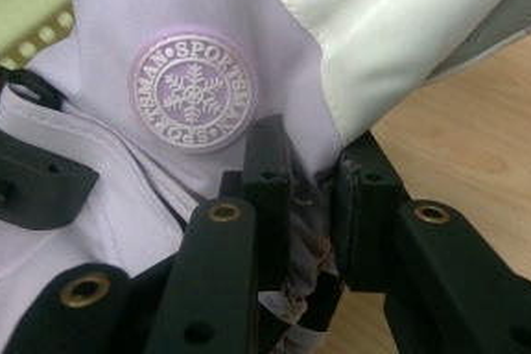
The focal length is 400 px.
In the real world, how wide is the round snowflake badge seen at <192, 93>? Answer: It measures about 2.5 centimetres.
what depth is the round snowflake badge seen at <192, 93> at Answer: About 8.6 centimetres.
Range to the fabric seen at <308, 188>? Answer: About 9.3 centimetres.
